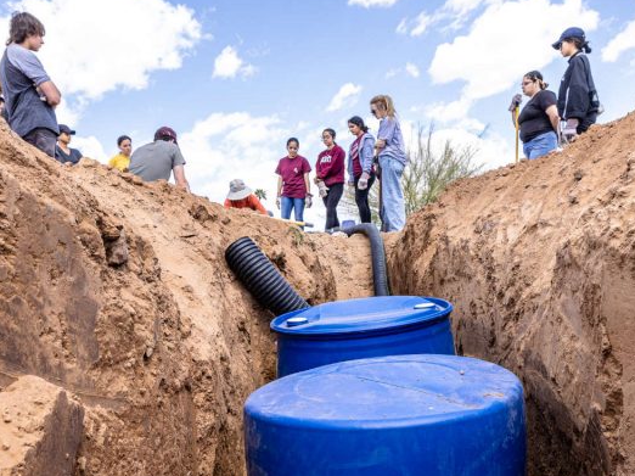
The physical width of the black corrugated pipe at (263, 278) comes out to 0.13 m.
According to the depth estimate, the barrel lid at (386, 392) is 1.39 m from the camera.
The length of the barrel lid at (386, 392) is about 0.58 m.
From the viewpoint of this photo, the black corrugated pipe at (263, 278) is 2.39 m away.
